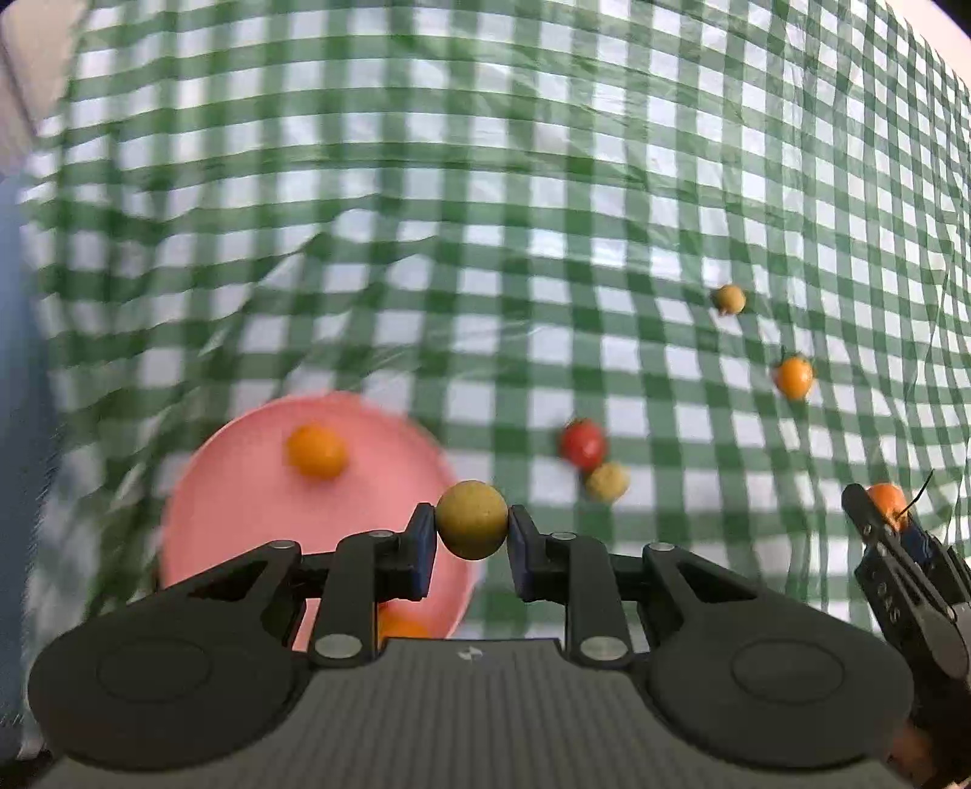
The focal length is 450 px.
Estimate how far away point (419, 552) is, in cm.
9.9
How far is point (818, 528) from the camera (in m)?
0.292
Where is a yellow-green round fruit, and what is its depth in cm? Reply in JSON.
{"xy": [472, 519], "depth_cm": 12.6}
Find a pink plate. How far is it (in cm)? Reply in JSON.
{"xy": [243, 522], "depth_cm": 26.2}
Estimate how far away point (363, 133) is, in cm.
37.3
